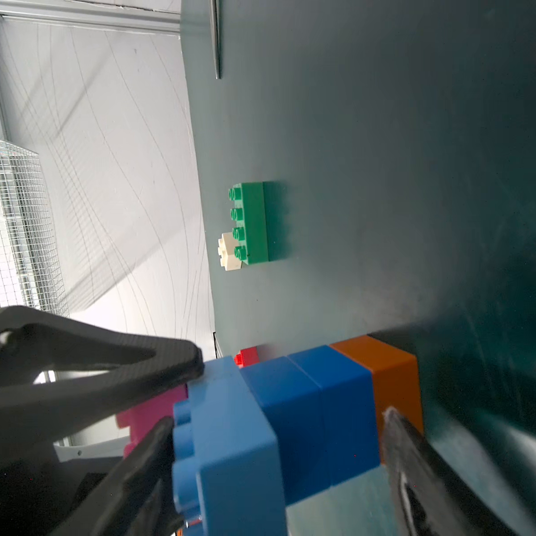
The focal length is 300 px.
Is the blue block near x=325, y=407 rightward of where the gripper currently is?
Yes
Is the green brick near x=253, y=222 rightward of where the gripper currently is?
No
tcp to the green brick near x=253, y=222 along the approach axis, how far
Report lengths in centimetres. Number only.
17.5
